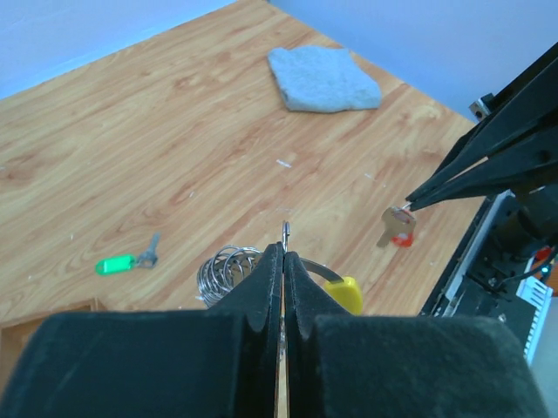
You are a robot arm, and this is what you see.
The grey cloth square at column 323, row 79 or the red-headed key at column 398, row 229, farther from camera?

I'd go with the grey cloth square.

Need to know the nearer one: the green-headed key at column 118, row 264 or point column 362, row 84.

The green-headed key at column 118, row 264, by the look of it.

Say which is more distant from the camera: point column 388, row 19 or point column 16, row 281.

Point column 388, row 19, it's more distant.

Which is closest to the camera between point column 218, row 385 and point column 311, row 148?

Point column 218, row 385 is closer to the camera.

